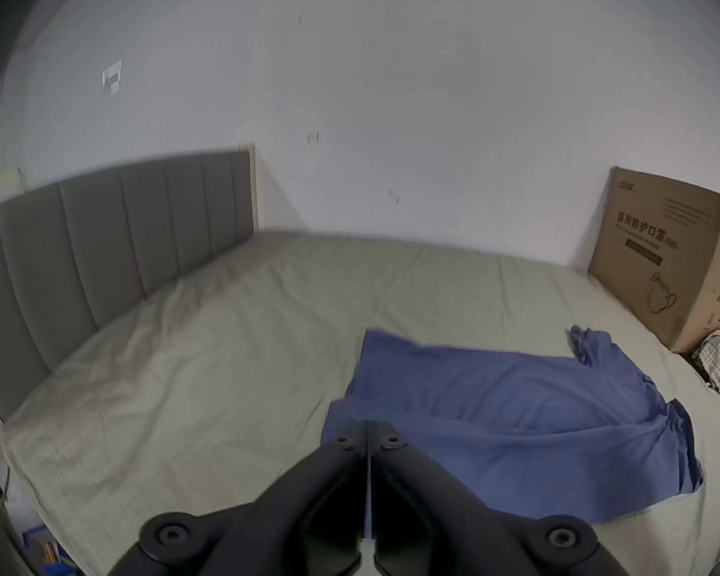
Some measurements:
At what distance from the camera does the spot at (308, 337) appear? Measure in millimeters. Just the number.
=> 486
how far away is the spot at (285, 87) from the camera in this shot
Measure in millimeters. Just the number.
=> 901
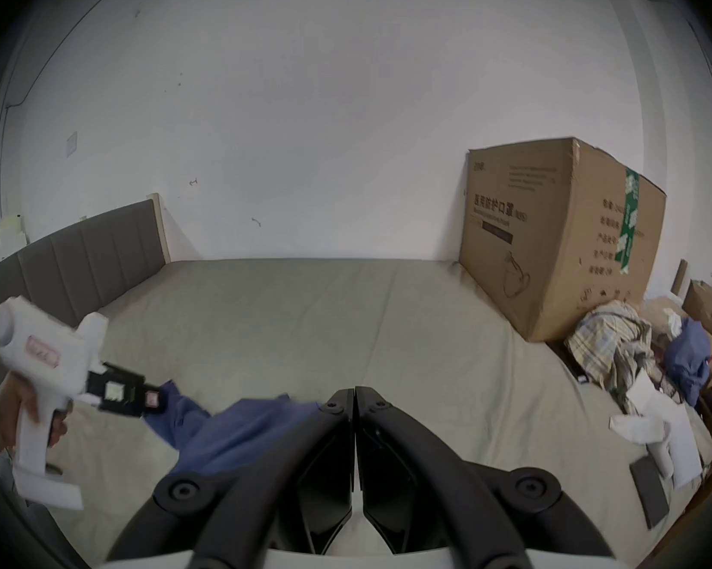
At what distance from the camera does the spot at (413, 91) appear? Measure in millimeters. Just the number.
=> 755
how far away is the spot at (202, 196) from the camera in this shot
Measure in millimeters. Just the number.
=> 982
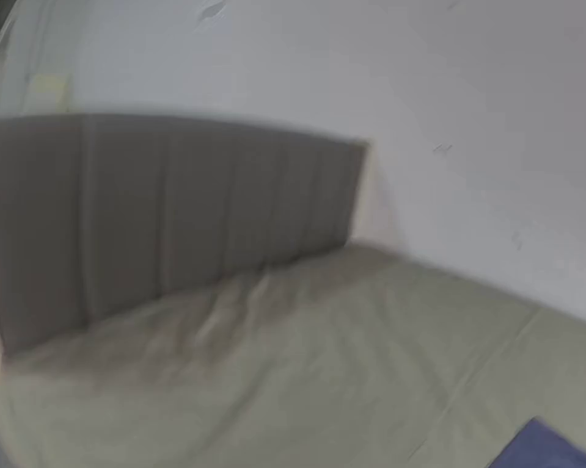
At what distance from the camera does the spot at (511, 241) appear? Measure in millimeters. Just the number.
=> 976
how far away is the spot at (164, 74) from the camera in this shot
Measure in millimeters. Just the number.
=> 2034
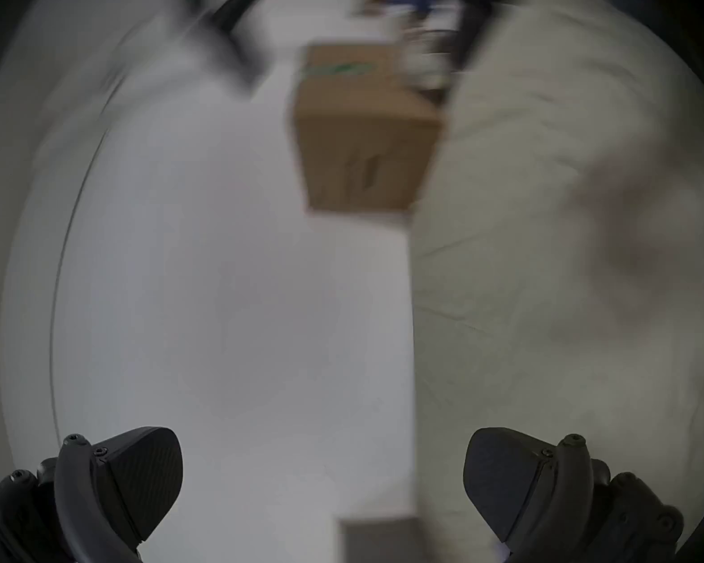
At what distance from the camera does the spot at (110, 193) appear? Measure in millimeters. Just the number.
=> 1195
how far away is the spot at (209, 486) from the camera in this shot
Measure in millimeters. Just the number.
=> 900
